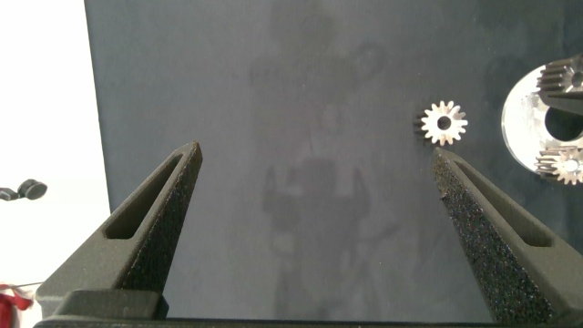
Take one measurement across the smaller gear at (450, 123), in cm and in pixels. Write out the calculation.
Real span ≈ 4.7 cm
Opposite edges: (423, 123), (466, 123)
Apparent span = 466 − 423 = 43 px
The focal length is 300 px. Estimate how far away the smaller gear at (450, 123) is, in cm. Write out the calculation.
Depth = focal length × real span / apparent span = 300 × 4.7 / 43 = 32.8 cm
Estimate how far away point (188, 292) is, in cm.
40.2
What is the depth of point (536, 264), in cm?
7.1
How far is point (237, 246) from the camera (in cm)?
39.3
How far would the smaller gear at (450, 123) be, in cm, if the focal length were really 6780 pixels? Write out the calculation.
Depth = focal length × real span / apparent span = 6780 × 4.7 / 43 = 741.1 cm
